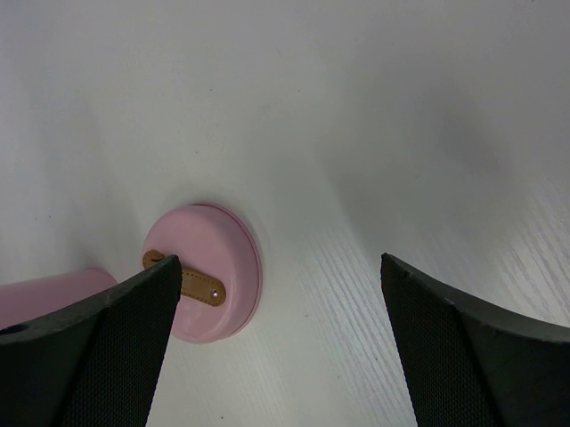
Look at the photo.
Where in the image do you see a brown strap handle, and how far from the camera (in inches)? (Use 'N/A' if it's out of view.)
(x=200, y=287), 9.5 inches
Please estimate how far the surface at (x=362, y=165) lies from the surface at (x=387, y=192). Give it in inches. Tell me briefly.
Somewhere around 0.9 inches.
Tell me which of the surface at (x=331, y=273) and the surface at (x=67, y=39) is more distant from the lens. Tell me briefly.
The surface at (x=67, y=39) is further.
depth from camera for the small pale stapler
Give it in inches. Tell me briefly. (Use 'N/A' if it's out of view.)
N/A
